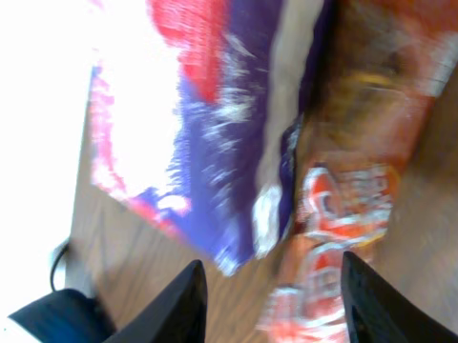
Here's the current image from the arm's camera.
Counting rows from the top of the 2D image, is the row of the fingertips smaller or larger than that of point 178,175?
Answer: larger
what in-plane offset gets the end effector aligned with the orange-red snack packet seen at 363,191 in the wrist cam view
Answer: 3.8 cm to the right; 1.5 cm up
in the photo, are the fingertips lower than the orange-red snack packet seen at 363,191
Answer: yes
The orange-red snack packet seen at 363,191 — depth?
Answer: 11.8 cm
